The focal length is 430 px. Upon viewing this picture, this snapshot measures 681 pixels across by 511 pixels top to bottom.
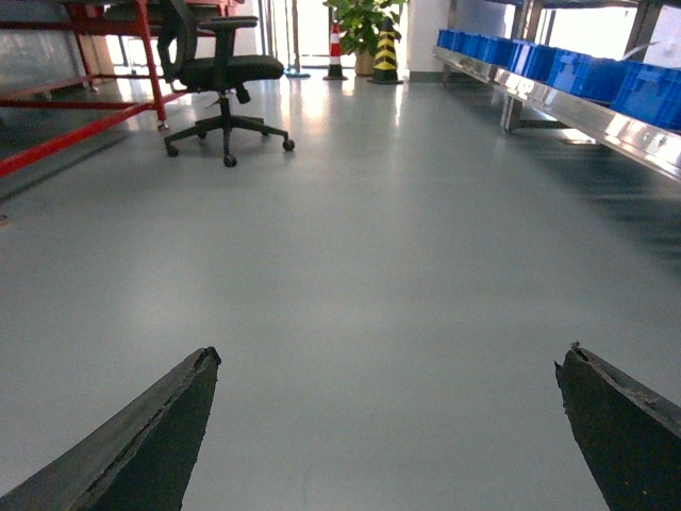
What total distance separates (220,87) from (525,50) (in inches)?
58.37

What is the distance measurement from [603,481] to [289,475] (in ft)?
2.31

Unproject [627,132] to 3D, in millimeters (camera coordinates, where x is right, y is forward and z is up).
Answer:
(866, 1302, 411)

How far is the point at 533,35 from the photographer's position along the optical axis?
234.6 cm

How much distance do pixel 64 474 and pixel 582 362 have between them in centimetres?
9.7

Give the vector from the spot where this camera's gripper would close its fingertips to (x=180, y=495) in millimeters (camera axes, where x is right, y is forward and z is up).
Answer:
(-43, -15, -24)

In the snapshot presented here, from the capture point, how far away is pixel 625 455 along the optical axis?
0.08 meters

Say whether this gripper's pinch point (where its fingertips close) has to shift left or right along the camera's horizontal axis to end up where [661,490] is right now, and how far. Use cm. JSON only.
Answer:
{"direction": "right", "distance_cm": 4.4}

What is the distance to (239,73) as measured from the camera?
6.408 feet

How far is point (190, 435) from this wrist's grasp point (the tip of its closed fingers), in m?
0.04

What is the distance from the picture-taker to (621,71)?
1546mm

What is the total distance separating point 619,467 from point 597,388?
0.048 feet

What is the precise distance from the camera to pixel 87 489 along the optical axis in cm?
6.3

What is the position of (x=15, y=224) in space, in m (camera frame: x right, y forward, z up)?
(-1.168, 1.504, 0.148)

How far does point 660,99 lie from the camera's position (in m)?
1.26

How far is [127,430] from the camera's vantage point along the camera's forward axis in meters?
0.07

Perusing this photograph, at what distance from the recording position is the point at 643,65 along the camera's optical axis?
1.34 meters

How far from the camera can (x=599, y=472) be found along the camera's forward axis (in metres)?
0.09

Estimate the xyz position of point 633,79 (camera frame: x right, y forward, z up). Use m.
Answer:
(0.934, 1.373, 0.607)

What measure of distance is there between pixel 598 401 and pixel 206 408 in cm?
8.3

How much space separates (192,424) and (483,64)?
2984mm
